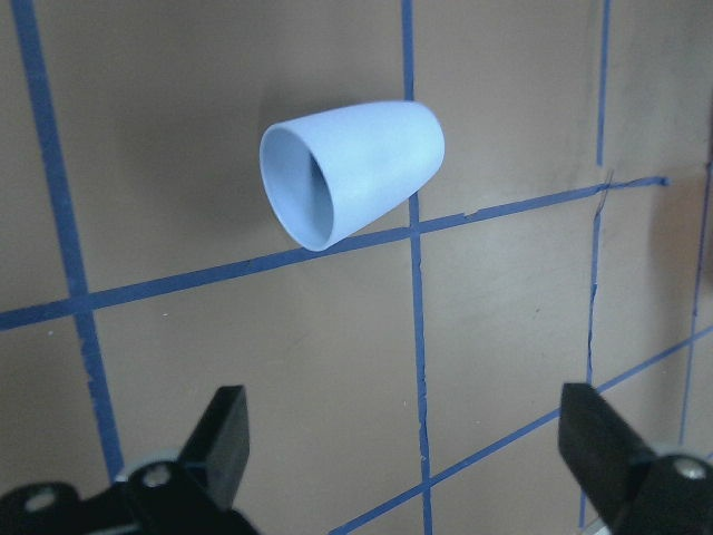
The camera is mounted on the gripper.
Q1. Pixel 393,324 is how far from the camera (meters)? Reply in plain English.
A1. Pixel 393,324 appears at a camera distance of 0.426 meters.

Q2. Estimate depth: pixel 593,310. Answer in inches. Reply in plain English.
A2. Pixel 593,310 has a depth from the camera of 22.8 inches.

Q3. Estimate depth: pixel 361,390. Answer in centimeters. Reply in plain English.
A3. Seen from the camera, pixel 361,390 lies at a depth of 42.0 centimeters.

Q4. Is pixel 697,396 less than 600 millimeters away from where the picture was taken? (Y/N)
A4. N

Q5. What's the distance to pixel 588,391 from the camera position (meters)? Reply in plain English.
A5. Looking through the camera, pixel 588,391 is about 0.133 meters away.

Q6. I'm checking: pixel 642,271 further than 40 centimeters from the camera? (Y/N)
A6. Y

